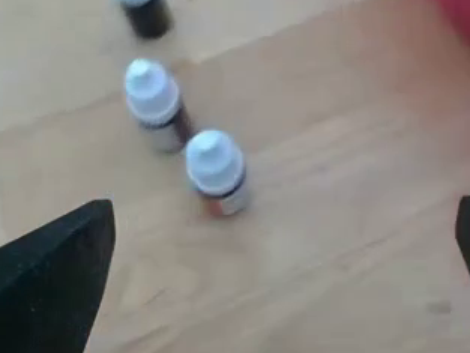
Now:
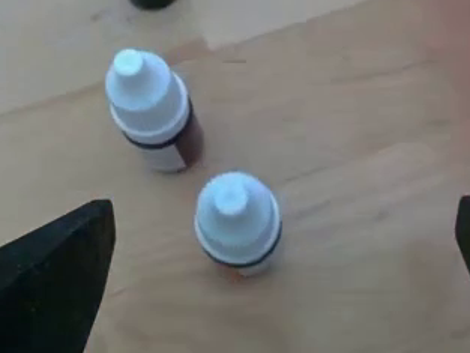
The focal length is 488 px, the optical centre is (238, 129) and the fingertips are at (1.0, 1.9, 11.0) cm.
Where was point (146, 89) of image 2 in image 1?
[151, 83]
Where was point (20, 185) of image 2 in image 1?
[61, 169]
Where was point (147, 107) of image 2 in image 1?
[152, 96]
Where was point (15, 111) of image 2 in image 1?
[54, 117]
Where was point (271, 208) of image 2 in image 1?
[234, 152]
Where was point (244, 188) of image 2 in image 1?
[215, 138]
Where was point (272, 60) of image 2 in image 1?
[239, 66]
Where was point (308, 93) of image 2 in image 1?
[265, 87]
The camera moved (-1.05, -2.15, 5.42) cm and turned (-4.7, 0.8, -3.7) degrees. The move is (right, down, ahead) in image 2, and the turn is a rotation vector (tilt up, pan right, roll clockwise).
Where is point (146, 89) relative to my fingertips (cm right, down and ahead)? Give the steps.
Match in image 1: (151, 83)
Lens distortion: small
Corrected for the turn = (151, 83) rotated by (4.7, -0.8, 3.7) degrees = (147, 36)
Disparity in y = 36 - 89 = -53 px
Pixels from centre = 36 - 129 = -93 px
Depth = (focal length × move down - pixels from centre × move ahead) / disparity = (488 × (-2.15) - (-93) × 5.42) / (-53) = (-1049.2 - (-504.06)) / (-53) = -545.14 / (-53) = 10.3 cm
Right of the camera = (x - centre x) × depth / focal length = (146 - 238) × 10.3 / 488 = -1.9 cm
Down from the camera = (y - centre y) × depth / focal length = (89 - 129) × 10.3 / 488 = -0.8 cm
From the fingertips = (right, down, depth) - fingertips = (-1.9, -0.8, 10.3) - (1.0, 1.9, 11.0) = (-2.9, -2.7, -0.7) cm
Between the fingers? no
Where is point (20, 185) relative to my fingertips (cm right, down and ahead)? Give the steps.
Match in image 1: (61, 169)
Lens distortion: small
Corrected for the turn = (61, 169) rotated by (4.7, -0.8, 3.7) degrees = (53, 117)
Disparity in y = 117 - 185 = -68 px
Pixels from centre = 117 - 129 = -12 px
Depth = (focal length × move down - pixels from centre × move ahead) / disparity = (488 × (-2.15) - (-12) × 5.42) / (-68) = (-1049.2 - (-65.04)) / (-68) = -984.16 / (-68) = 14.5 cm
Right of the camera = (x - centre x) × depth / focal length = (20 - 238) × 14.5 / 488 = -6.5 cm
Down from the camera = (y - centre y) × depth / focal length = (185 - 129) × 14.5 / 488 = 1.7 cm
From the fingertips = (right, down, depth) - fingertips = (-6.5, 1.7, 14.5) - (1.0, 1.9, 11.0) = (-7.5, -0.2, 3.5) cm
Between the fingers? no
